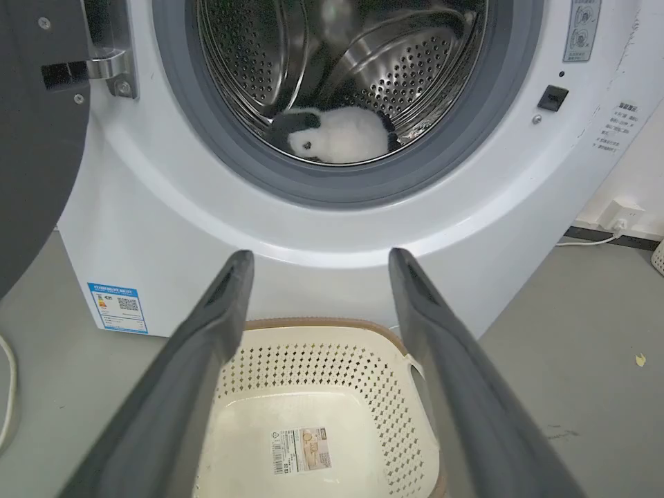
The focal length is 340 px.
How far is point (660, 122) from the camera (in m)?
0.841
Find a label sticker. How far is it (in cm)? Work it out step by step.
Pixel: (299, 445)
Opposite edges: (272, 453), (327, 447)
Apparent span = sqrt((327 - 272)**2 + (453 - 447)**2) = 55 px
True span ~ 7.9 cm
Depth = focal length * true span / apparent span = 340 * 7.9 / 55 = 48.8 cm
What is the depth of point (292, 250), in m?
0.439
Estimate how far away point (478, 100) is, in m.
0.336
